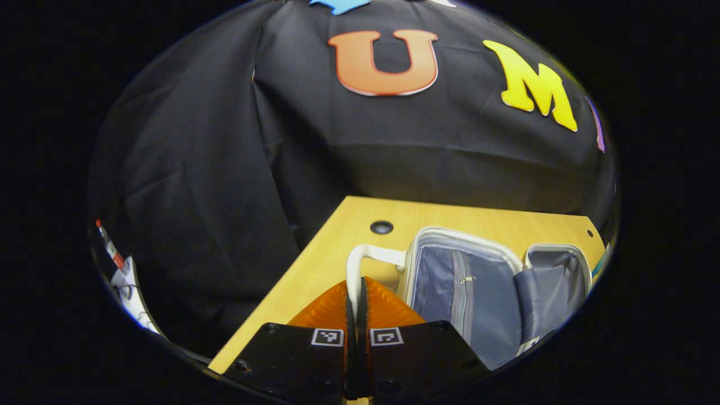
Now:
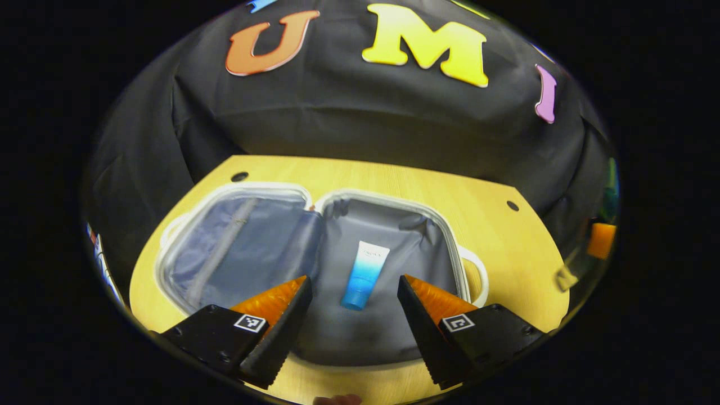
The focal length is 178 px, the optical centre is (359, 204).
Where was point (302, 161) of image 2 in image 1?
[446, 209]
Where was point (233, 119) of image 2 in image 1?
[355, 151]
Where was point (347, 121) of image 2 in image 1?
[493, 168]
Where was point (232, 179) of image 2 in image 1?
[370, 227]
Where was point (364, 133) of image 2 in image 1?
[505, 181]
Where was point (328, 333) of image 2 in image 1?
out of view
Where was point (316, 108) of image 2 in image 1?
[466, 152]
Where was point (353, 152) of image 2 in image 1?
[493, 200]
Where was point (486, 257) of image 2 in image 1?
out of view
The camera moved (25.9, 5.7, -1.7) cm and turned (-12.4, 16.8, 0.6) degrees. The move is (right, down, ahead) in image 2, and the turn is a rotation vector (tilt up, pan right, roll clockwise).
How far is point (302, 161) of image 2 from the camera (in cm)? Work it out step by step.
In image 1: (446, 209)
Lens distortion: too large to triangulate
Depth ≈ 48.9 cm
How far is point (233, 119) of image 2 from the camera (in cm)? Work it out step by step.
In image 1: (355, 151)
Lens distortion: too large to triangulate
Depth ≈ 39.4 cm
